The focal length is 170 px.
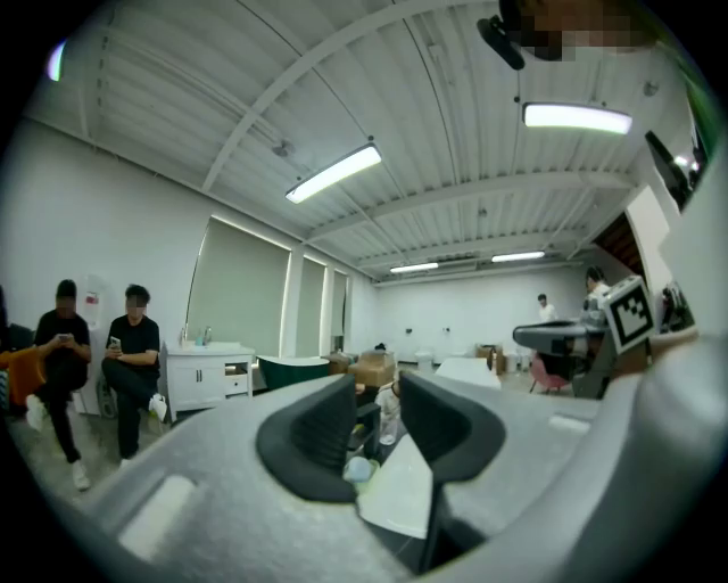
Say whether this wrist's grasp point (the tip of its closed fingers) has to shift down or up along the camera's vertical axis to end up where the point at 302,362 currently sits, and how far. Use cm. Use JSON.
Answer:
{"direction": "down", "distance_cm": 106.9}

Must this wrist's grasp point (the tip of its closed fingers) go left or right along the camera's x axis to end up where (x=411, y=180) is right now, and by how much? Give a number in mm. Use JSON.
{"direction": "right", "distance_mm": 459}

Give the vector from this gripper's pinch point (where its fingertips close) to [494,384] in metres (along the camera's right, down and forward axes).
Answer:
(1.168, 0.885, 1.216)

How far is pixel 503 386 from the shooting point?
2.358 m

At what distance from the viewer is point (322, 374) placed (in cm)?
244.9

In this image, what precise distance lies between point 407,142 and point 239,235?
256.5cm

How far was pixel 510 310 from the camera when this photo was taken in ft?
11.731

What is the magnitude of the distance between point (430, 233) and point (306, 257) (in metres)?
2.454

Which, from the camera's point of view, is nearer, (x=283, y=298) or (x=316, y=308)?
(x=283, y=298)

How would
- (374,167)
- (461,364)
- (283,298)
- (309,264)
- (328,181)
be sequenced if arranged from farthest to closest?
(309,264)
(283,298)
(461,364)
(374,167)
(328,181)

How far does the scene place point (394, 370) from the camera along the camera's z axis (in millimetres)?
3036

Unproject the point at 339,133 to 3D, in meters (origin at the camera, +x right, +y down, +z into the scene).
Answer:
(-0.307, -1.431, 1.266)

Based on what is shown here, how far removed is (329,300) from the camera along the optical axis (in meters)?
3.608

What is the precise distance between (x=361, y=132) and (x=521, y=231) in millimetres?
3275

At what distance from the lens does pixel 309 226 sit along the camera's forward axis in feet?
9.262

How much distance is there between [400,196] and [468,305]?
3.287 meters

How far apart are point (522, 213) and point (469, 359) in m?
2.565

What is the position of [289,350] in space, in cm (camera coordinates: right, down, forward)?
(-139.1, 105.1, 261.9)

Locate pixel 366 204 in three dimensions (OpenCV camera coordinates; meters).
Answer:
(-0.082, -1.200, 2.333)

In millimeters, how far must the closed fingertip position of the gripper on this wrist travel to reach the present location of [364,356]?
3122

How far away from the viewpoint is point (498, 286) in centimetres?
381.4

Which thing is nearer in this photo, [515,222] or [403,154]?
[403,154]

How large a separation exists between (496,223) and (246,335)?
4432 mm

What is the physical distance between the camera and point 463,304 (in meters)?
4.116

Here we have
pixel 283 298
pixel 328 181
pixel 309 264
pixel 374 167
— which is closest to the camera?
pixel 328 181

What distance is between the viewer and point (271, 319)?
2.554 m

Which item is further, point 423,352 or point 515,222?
point 423,352
